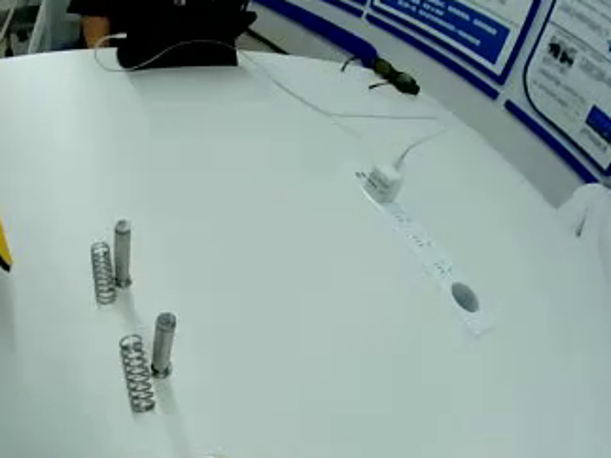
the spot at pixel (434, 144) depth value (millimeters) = 751
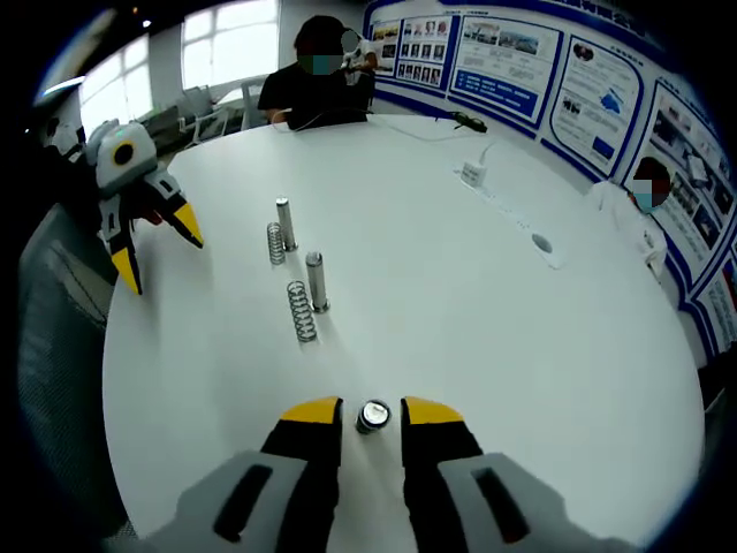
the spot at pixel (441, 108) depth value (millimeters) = 2180
